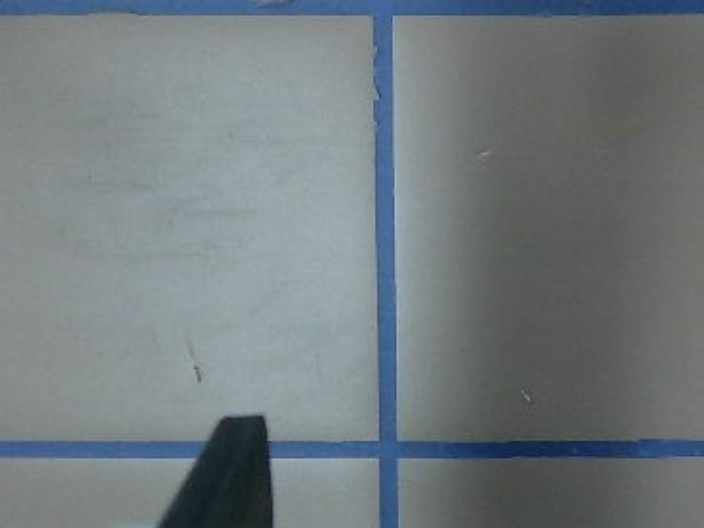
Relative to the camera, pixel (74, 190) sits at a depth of 48.6 cm.
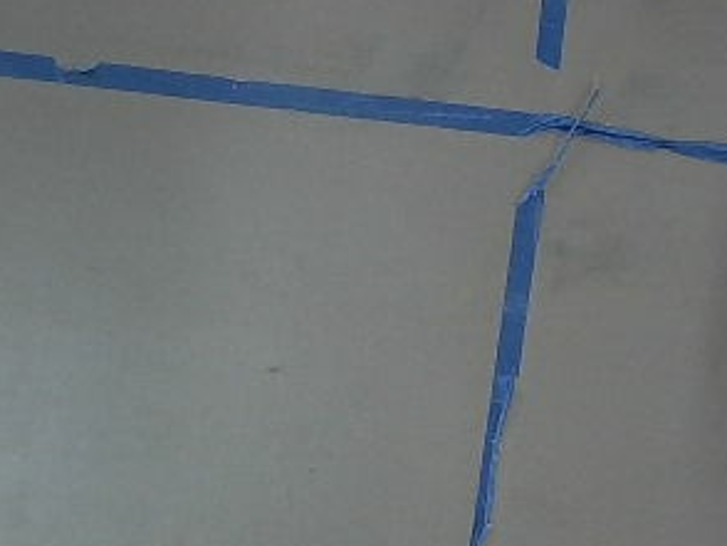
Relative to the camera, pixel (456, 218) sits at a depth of 44.8 cm.
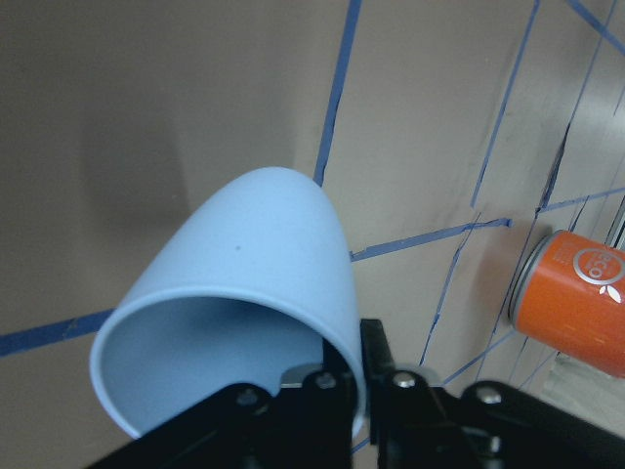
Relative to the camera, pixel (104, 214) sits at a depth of 19.9 cm.
